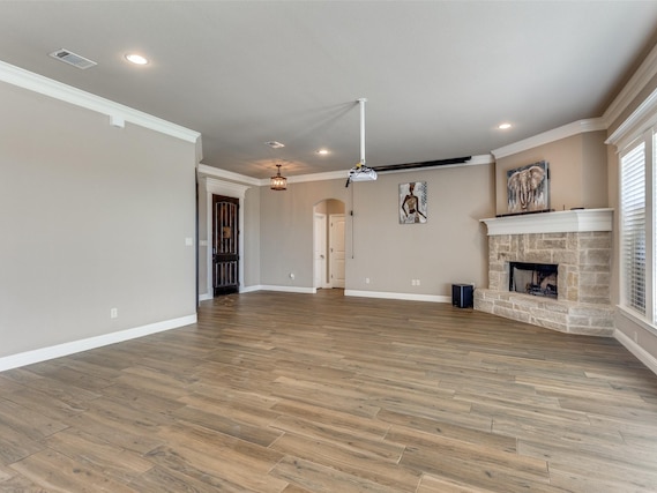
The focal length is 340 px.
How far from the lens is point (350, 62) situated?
3284mm

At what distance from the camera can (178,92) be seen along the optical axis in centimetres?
391

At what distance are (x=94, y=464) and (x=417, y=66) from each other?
3.98m

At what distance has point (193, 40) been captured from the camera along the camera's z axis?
2.92 m

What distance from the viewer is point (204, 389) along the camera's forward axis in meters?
2.93

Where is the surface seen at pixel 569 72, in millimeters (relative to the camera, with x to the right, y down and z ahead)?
(2454, -1772, 3454)

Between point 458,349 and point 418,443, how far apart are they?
212 centimetres

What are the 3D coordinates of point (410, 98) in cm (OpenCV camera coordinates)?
(99, -177, 410)

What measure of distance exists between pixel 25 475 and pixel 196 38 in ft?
10.5

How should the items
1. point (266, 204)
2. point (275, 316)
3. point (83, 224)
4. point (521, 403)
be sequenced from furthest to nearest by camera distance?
point (266, 204) > point (275, 316) > point (83, 224) > point (521, 403)

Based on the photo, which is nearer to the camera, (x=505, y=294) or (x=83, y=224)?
(x=83, y=224)

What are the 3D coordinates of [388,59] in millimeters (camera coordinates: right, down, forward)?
(568, -1767, 3226)

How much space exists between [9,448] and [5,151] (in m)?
2.82

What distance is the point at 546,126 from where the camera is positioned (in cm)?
507

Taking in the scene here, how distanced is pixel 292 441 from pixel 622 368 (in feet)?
11.0

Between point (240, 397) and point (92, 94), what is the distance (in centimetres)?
379

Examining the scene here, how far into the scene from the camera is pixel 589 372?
3275mm

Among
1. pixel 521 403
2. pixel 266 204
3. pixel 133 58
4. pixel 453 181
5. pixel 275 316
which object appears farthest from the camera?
pixel 266 204

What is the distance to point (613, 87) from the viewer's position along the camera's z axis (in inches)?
149

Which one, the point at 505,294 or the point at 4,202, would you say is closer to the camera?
the point at 4,202

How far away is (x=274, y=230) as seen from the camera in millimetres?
9146

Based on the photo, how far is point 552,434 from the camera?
2.22m

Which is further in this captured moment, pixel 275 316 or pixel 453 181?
pixel 453 181
